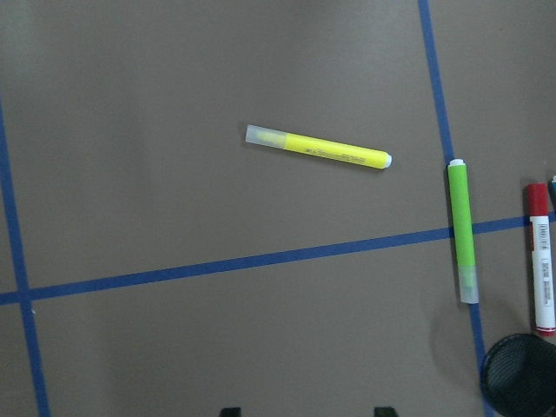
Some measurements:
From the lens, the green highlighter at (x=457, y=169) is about 37.1 cm away.
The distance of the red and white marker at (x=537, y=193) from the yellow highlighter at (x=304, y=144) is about 22.4 cm.
